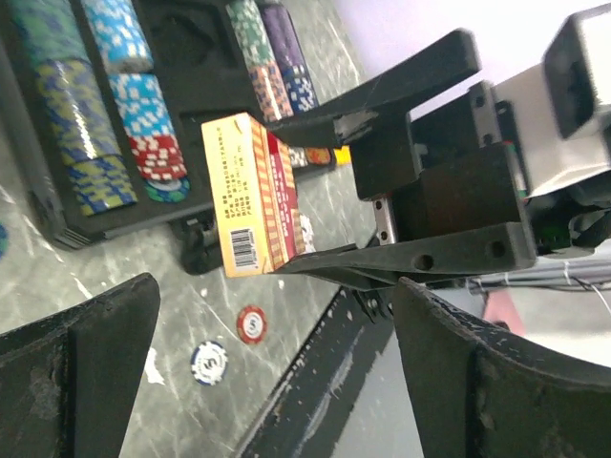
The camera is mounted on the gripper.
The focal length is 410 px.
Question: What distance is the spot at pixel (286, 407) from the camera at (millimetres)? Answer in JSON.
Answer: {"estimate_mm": 443}

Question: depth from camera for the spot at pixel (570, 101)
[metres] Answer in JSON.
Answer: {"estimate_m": 0.173}

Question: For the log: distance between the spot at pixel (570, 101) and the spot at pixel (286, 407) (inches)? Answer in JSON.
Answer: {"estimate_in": 15.3}

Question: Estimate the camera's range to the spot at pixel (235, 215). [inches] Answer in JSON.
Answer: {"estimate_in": 7.3}

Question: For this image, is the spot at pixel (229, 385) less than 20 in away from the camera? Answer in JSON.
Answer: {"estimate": true}

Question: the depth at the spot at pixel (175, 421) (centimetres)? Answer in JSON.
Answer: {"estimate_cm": 34.8}

